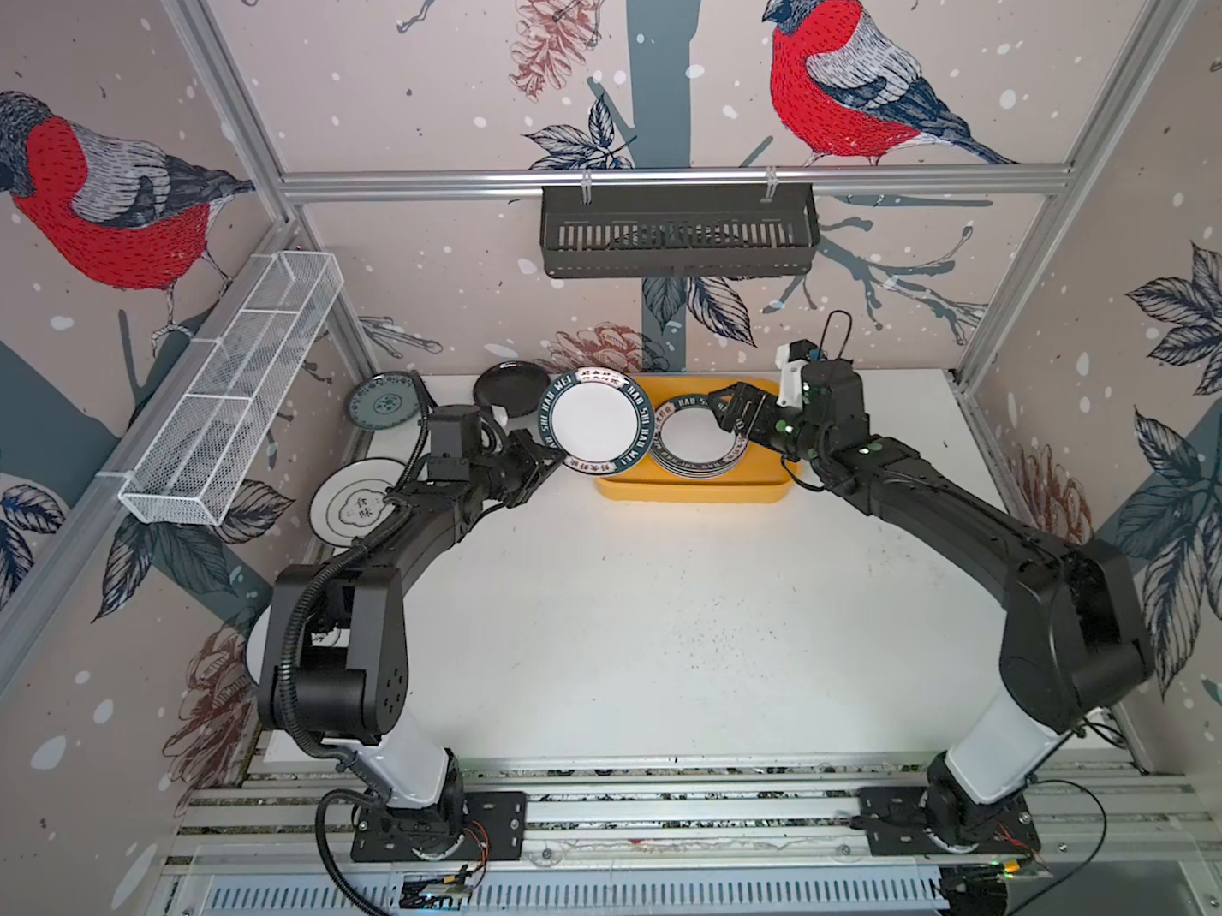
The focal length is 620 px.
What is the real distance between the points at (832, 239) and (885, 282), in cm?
14.5
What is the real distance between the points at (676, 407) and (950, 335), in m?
0.552
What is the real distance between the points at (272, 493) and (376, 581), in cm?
59.8
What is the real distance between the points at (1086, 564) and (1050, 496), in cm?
61.4
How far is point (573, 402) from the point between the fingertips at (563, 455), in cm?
9.0
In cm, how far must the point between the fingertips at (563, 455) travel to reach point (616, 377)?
15.3
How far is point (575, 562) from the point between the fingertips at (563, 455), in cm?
18.0
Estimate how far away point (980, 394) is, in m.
1.259
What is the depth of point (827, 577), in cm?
95.6
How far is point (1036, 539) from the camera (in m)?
0.506
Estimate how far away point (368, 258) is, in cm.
106.8
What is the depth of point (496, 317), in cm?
116.0
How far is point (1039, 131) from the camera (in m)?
0.910
